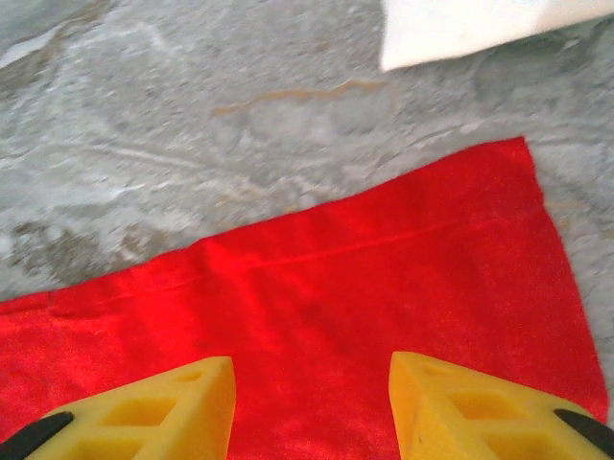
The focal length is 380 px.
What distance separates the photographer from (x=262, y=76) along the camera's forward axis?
13.4 cm

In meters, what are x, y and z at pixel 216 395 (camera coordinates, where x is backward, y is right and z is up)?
(-0.078, -0.019, -0.035)

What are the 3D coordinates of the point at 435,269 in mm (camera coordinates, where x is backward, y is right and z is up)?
(-121, 41, -13)

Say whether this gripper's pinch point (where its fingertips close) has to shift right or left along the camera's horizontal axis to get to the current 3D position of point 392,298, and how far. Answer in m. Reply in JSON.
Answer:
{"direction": "right", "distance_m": 0.027}

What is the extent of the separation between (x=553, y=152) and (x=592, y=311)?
0.157ft

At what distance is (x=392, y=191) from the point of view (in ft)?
0.402

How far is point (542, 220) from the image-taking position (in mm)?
110

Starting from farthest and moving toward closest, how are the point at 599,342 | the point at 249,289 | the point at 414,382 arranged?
1. the point at 249,289
2. the point at 599,342
3. the point at 414,382

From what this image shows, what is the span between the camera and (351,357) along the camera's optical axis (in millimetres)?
133

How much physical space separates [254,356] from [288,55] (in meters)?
0.113

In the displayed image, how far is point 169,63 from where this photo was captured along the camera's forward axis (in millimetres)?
146

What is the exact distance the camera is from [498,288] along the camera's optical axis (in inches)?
4.51

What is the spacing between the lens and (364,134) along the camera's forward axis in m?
0.125

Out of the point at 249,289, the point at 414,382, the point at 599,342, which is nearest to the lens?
the point at 414,382

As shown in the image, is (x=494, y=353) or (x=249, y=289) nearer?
(x=494, y=353)

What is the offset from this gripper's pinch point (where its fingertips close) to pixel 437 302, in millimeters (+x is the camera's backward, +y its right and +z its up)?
(-28, 41, 12)

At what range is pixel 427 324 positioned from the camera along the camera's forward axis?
0.123 meters

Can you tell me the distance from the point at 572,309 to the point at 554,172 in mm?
41

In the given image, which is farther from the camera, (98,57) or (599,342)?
(98,57)

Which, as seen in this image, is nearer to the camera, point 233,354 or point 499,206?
point 499,206

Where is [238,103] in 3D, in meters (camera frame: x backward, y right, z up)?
(-0.138, -0.026, 0.047)

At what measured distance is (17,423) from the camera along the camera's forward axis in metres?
0.196

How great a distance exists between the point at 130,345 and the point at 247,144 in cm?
10.4

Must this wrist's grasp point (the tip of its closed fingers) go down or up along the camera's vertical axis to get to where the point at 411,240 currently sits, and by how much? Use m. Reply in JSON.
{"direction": "up", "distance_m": 0.032}

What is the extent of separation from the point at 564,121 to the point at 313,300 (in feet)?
0.314

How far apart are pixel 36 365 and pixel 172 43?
0.169 meters

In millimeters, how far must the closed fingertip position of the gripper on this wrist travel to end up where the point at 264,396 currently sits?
63
